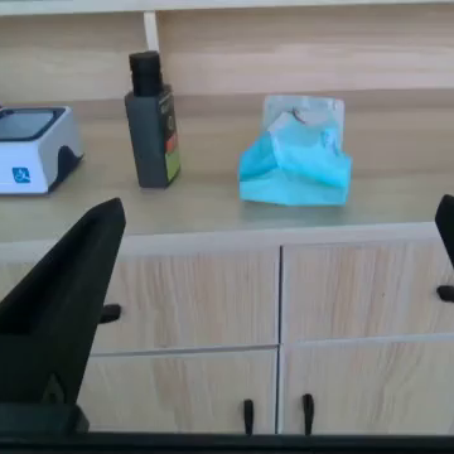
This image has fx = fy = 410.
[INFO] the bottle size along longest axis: 133mm.
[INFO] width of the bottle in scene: 49mm.
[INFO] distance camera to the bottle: 411mm.
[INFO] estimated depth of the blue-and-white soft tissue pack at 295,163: 372mm.
